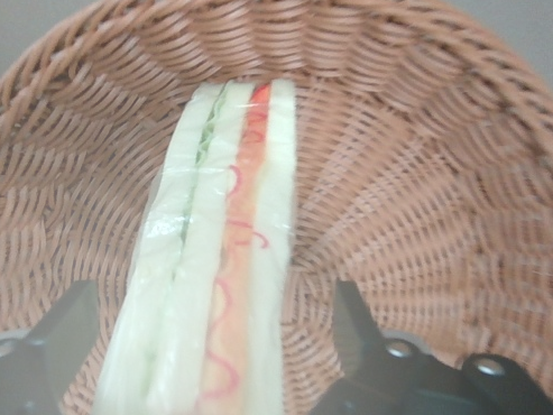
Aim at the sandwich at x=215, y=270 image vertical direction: Up
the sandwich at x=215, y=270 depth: 13.3 centimeters
